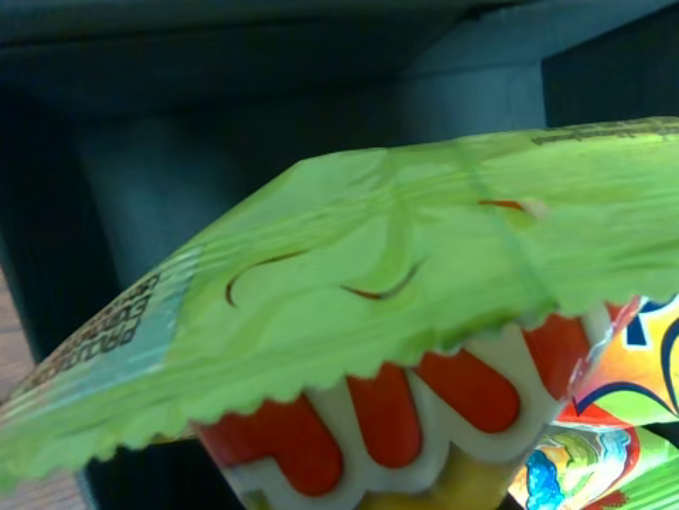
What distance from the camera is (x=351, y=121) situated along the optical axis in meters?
0.19

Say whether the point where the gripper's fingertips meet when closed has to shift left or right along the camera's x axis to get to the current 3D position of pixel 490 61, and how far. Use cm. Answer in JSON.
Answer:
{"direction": "right", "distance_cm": 5.4}

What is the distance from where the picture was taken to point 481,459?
0.06 meters

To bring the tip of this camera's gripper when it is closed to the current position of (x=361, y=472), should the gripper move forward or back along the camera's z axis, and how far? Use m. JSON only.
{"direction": "back", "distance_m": 0.035}

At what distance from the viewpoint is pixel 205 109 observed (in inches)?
7.01

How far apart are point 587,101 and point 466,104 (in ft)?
0.16

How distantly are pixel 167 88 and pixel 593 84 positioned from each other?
15.6 cm

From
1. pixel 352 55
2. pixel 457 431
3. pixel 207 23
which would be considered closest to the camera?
pixel 457 431

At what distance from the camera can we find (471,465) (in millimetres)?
60

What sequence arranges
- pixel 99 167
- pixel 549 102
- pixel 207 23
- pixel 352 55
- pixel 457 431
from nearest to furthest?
pixel 457 431 < pixel 207 23 < pixel 352 55 < pixel 99 167 < pixel 549 102

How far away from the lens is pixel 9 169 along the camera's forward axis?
0.364ft

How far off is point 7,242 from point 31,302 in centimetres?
1.4

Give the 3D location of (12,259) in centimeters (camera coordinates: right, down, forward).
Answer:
(-6.8, 0.1, 10.4)

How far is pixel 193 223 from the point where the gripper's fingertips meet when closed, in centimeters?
11.9

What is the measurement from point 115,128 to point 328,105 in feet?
0.26

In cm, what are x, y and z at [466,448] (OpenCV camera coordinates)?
(1.7, 2.6, 6.0)

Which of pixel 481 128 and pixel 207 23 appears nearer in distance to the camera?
pixel 207 23

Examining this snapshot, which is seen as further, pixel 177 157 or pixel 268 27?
pixel 177 157

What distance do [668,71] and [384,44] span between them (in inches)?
3.75

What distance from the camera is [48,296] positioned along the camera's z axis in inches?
4.69

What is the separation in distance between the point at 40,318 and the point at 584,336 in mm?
115

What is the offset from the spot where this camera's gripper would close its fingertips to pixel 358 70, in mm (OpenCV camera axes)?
(-2, -99, 68)

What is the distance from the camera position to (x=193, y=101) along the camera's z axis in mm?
168

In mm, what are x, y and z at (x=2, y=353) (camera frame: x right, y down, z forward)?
(-119, 35, 175)

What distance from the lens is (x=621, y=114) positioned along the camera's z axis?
16.1 centimetres

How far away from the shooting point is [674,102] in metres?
0.14

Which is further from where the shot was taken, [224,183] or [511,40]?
[224,183]
